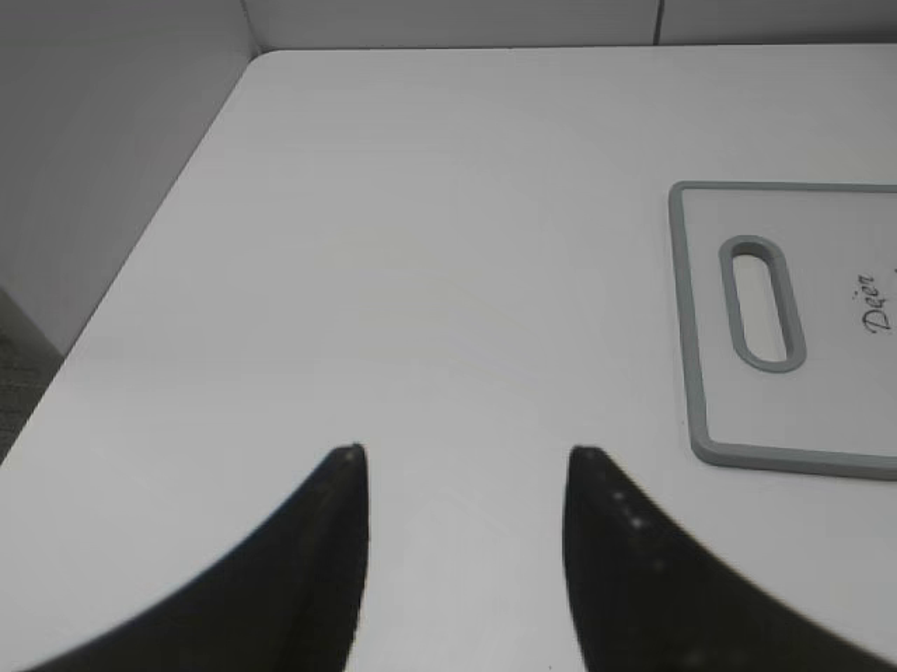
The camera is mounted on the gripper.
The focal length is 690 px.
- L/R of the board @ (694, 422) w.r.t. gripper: Right
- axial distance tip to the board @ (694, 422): 0.227m
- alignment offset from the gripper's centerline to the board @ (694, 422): Right: 0.127m, then down: 0.111m
